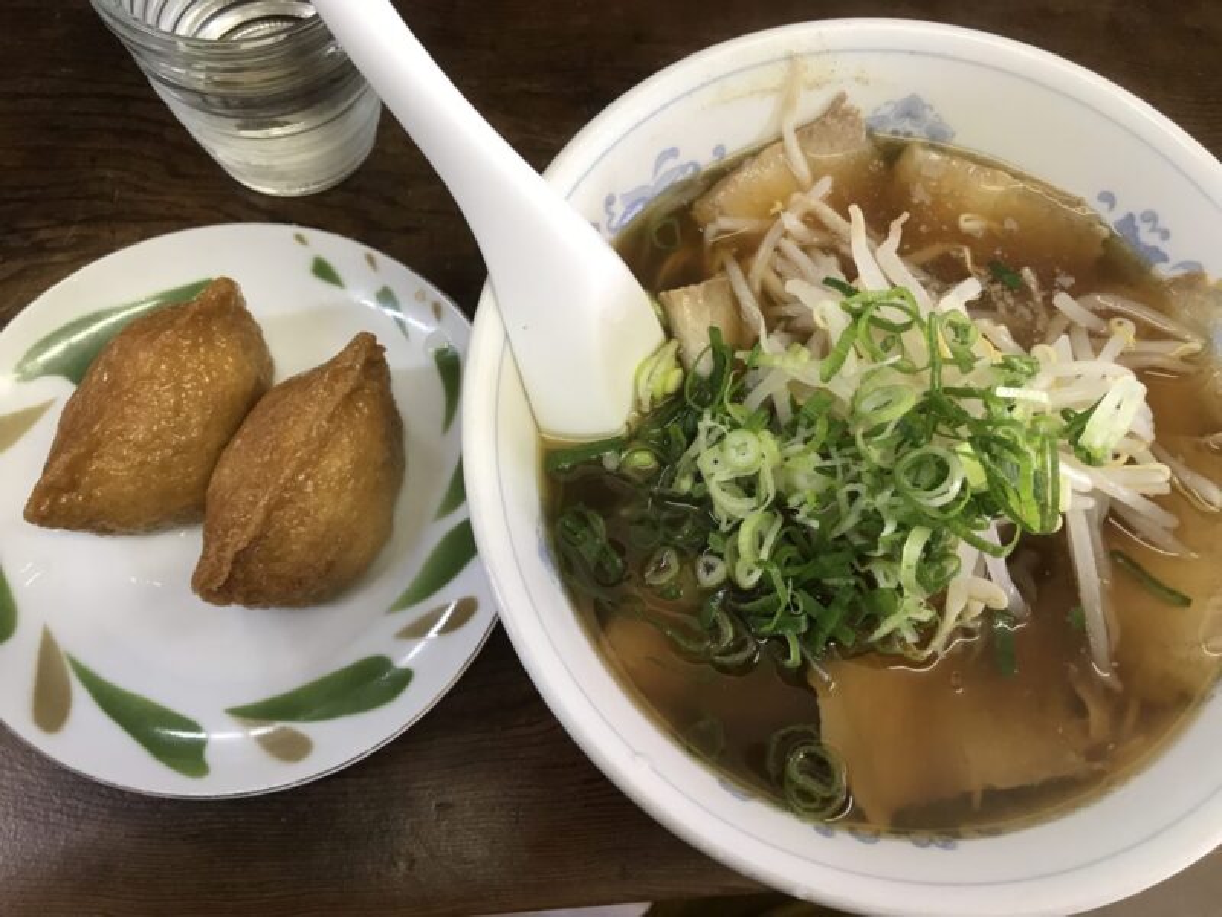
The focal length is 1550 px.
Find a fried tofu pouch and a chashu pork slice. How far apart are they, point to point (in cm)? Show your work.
Fried tofu pouch: at (304, 485), depth ≈ 43.0 cm
Chashu pork slice: at (775, 173), depth ≈ 42.6 cm
Gap in the image plane ≈ 15.6 cm
Depth gap = 43.0 − 42.6 = 0.4 cm
Total distance = √(gap in the image plane² + depth gap²) = √(15.6² + 0.4²) = 15.6 cm
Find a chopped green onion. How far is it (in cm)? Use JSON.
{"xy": [807, 772], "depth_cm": 38.1}
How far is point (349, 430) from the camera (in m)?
0.436
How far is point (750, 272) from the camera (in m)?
0.425
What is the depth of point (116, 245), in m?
0.480
